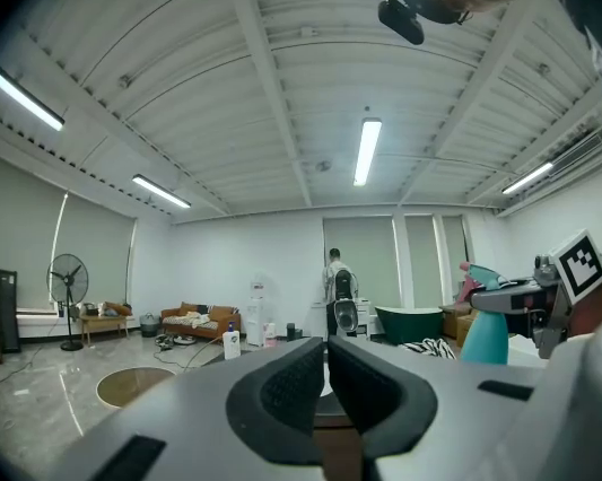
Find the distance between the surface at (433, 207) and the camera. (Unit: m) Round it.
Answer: 3.14 meters
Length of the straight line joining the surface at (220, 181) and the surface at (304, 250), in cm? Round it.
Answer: 202 centimeters
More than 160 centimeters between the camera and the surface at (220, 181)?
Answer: yes
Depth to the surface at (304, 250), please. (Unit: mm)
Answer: 3431 millimeters
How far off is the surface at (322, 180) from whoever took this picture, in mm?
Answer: 2857 millimeters
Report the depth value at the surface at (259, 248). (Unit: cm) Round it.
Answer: 358 centimeters
